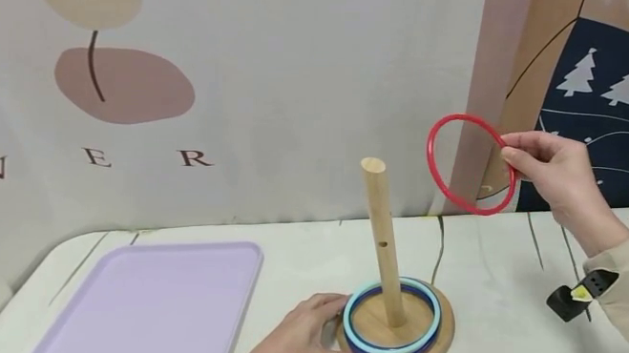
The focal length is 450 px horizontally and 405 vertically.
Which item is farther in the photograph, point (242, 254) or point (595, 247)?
point (242, 254)

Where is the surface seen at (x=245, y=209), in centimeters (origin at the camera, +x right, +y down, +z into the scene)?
(-9.5, 5.3, 71.3)

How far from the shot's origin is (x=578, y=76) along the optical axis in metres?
0.51

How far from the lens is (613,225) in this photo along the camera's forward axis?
32.3 centimetres

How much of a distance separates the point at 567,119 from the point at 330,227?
0.39 m

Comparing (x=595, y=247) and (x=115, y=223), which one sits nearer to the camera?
(x=595, y=247)

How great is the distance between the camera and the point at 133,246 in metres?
0.73

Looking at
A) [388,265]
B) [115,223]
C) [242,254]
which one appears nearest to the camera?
[388,265]

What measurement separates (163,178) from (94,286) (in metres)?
0.17

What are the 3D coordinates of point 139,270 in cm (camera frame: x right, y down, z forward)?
(-21.5, 13.4, 66.7)

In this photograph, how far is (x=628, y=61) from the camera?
47.6 centimetres

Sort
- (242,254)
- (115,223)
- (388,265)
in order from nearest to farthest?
1. (388,265)
2. (242,254)
3. (115,223)

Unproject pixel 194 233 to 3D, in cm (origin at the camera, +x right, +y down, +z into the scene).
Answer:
(-16.7, 9.2, 73.7)

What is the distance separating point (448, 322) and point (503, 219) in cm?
20.8

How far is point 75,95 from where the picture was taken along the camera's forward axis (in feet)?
1.99

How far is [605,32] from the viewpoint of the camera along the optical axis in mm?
463

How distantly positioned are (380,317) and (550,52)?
41.1 cm

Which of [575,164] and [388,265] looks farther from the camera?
[388,265]

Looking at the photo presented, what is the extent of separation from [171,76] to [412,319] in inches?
16.46

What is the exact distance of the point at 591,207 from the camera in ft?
1.10

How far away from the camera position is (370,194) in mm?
380

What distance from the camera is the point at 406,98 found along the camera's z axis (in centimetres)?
54.8

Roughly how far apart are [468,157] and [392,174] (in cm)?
11.4
